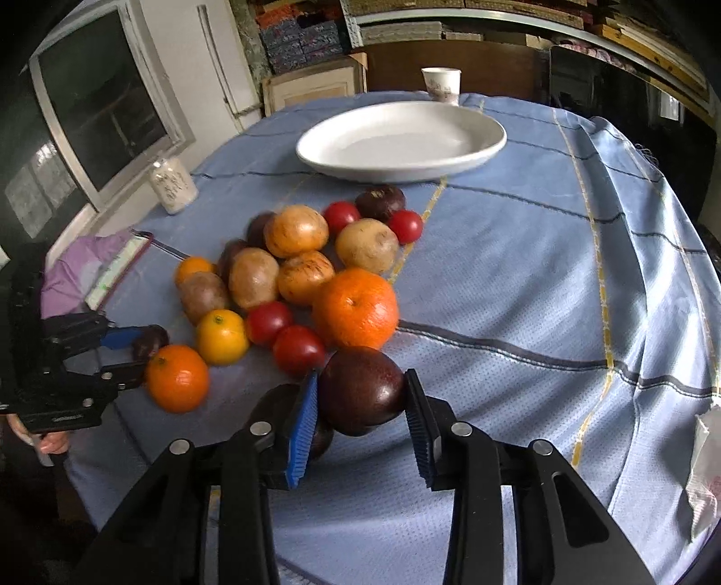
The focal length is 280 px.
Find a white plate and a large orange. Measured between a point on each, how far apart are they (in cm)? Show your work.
White plate: at (396, 141), depth ~ 32.0 cm
Large orange: at (354, 307), depth ~ 13.8 cm
Gap in the image plane ~ 22.7 cm
Depth gap = 32.0 - 13.8 = 18.2 cm
Straight-line distance = sqrt(gap in the image plane**2 + depth gap**2) = sqrt(22.7**2 + 18.2**2) = 29.1 cm
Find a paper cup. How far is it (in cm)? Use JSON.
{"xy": [441, 80], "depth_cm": 35.2}
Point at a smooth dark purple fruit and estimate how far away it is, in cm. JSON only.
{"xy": [361, 390], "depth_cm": 10.6}
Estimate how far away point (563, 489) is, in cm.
4.8
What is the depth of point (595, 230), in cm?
18.1
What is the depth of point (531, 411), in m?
0.12
